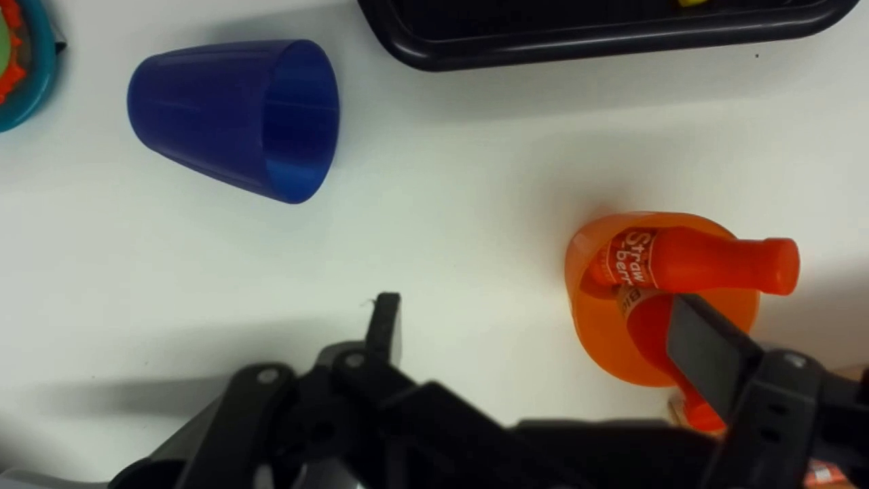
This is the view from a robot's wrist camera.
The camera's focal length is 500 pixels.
Question: will need to grip the blue cup, how wide is it
A) 6 cm
B) 4 cm
Answer: A)

Question: Need depth of the blue cup from the camera.
A) 10 cm
B) 22 cm
C) 32 cm
D) 15 cm
Answer: B)

